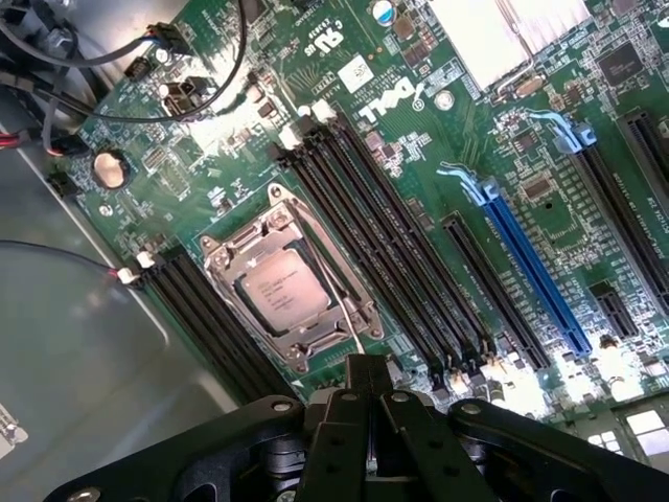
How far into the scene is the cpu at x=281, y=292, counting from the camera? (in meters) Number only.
0.230
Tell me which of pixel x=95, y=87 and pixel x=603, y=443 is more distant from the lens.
pixel x=95, y=87
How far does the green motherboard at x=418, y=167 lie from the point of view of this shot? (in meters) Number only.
0.195
